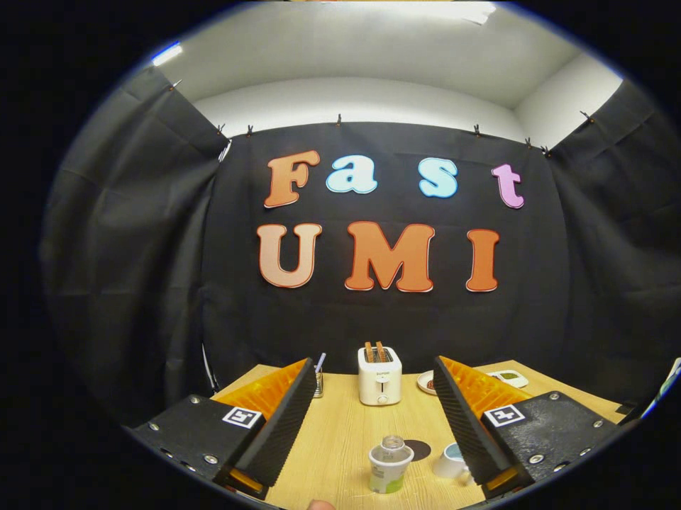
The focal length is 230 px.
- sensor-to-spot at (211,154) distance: 91 cm
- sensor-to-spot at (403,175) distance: 87 cm
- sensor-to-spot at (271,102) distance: 112 cm
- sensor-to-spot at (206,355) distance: 81 cm
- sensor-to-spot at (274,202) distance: 92 cm
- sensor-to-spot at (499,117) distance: 98 cm
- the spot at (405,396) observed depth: 54 cm
